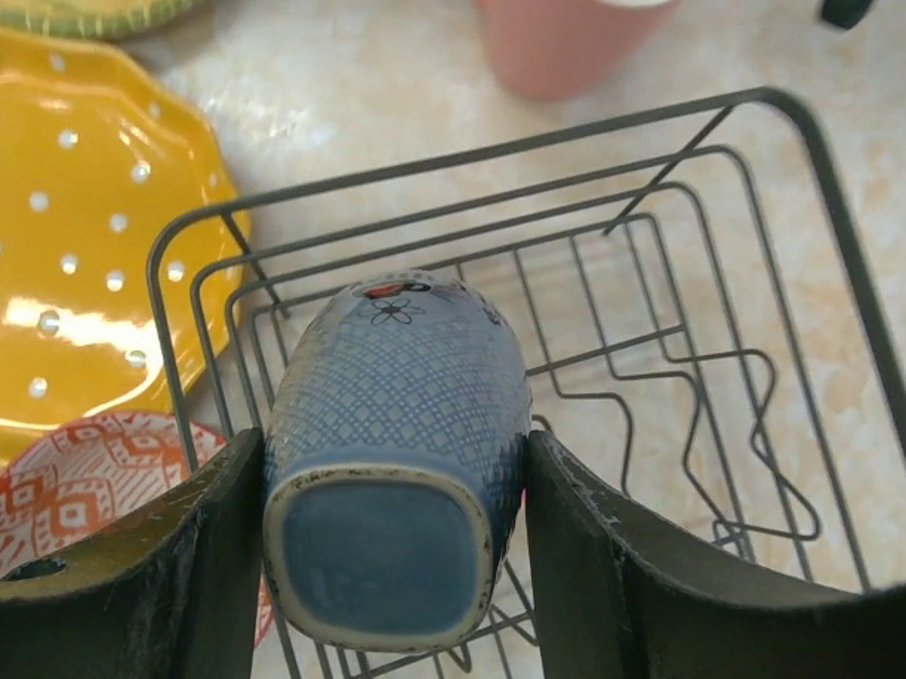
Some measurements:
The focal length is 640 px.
**Question:** How long is the grey printed ceramic mug (inches)?
**Answer:** About 3.4 inches

**Question:** Would you mind estimating how wide the grey printed ceramic mug is (inches)?
**Answer:** About 2.0 inches

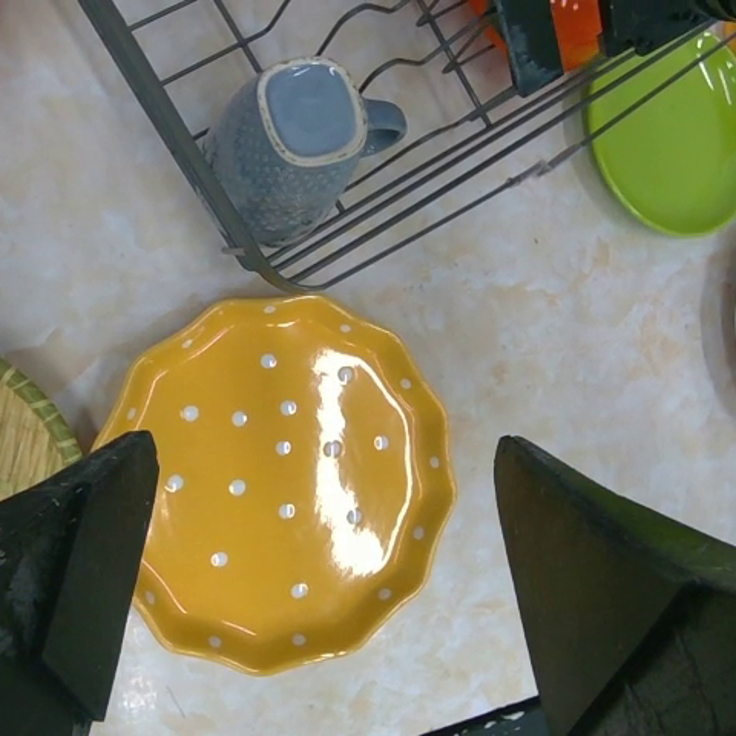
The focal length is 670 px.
**Question:** Would you mind estimating how wide the grey mug is (inches)?
**Answer:** About 2.7 inches

